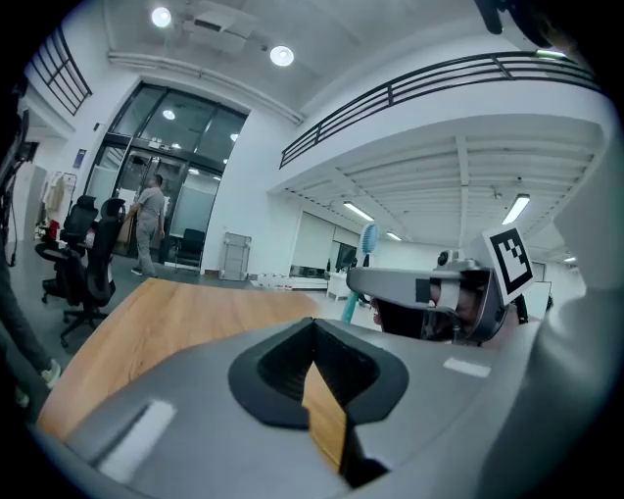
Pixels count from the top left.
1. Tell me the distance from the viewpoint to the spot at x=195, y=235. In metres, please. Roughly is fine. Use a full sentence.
The range from the camera to the spot at x=195, y=235 is 2.98 m.
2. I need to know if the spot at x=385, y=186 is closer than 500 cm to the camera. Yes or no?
yes
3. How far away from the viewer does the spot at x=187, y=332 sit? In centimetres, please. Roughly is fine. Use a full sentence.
In camera coordinates, the spot at x=187, y=332 has a depth of 34 cm.
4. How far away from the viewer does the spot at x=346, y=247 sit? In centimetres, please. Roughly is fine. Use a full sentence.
The spot at x=346, y=247 has a depth from the camera of 619 cm.
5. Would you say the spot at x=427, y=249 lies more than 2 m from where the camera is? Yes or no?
yes
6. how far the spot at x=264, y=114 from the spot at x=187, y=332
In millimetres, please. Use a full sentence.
Between the spot at x=264, y=114 and the spot at x=187, y=332, the distance is 5262 mm.
